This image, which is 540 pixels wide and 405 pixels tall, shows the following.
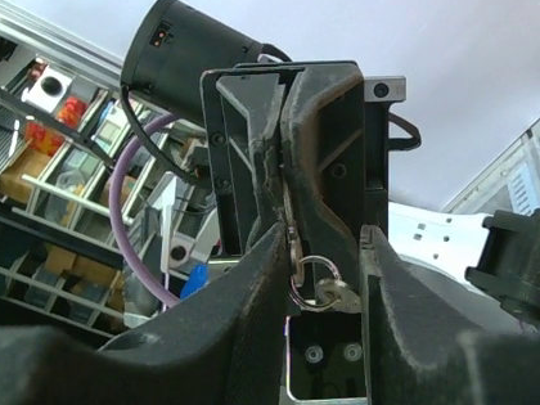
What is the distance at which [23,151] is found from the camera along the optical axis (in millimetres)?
4421

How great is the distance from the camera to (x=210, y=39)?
281mm

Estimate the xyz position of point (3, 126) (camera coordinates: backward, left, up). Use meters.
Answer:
(-4.694, 2.097, 0.615)

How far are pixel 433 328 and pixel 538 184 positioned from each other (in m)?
0.642

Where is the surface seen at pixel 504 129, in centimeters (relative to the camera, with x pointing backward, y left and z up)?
(-71.7, -32.1, 10.0)

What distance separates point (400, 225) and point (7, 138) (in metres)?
4.732

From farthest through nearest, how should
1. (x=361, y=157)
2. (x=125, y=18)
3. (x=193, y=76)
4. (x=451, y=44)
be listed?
(x=125, y=18), (x=451, y=44), (x=193, y=76), (x=361, y=157)

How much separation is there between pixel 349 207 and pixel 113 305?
4.932 metres

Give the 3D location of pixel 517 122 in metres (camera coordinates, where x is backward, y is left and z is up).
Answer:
(-0.705, -0.334, 0.107)

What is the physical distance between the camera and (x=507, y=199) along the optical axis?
69.3 cm

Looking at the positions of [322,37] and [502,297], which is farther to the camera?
[322,37]

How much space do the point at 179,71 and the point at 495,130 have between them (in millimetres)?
566

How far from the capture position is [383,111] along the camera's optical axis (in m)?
0.223

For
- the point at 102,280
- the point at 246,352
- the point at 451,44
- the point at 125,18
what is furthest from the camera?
the point at 102,280

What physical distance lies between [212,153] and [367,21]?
19.26 inches

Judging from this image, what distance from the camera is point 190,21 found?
281mm

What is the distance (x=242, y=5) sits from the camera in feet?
2.188

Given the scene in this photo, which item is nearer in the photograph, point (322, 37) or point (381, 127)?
point (381, 127)

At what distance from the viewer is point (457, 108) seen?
0.708 metres

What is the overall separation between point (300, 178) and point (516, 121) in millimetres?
649

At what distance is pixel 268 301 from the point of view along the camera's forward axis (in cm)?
10.0

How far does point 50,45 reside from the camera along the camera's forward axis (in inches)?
28.85

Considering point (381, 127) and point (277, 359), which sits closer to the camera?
point (277, 359)
